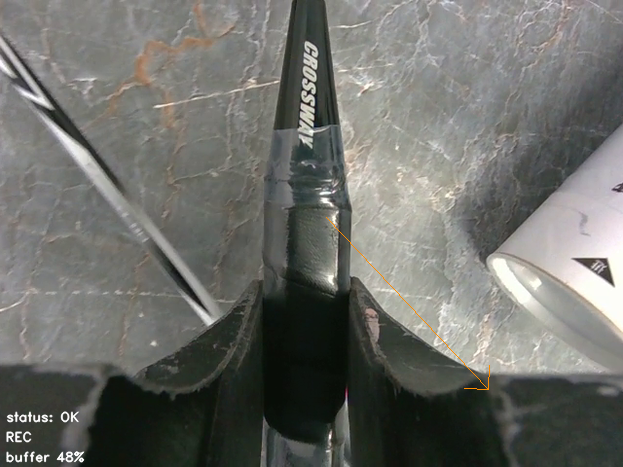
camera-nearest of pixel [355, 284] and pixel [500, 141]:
Pixel [355, 284]
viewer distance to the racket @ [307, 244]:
0.115 meters
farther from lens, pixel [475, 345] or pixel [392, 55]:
Pixel [475, 345]
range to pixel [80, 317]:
0.160 meters
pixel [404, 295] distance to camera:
0.182 meters
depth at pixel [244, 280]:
0.169 meters
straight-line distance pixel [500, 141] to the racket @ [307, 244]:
0.111 meters
